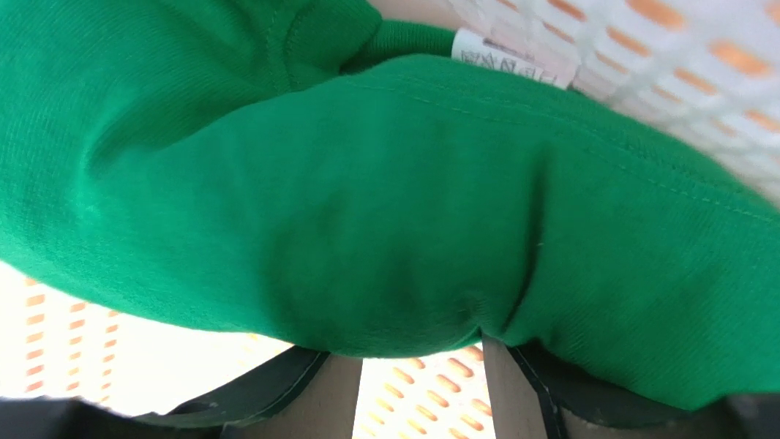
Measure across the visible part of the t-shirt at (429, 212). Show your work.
Actual size ≈ 6.8 cm
Opposite edges: (407, 356), (454, 60)
Size in pixels = √((454 - 407)² + (356 - 60)²) = 300 px
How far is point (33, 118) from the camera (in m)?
0.104
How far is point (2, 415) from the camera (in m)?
0.034
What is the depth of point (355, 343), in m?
0.107
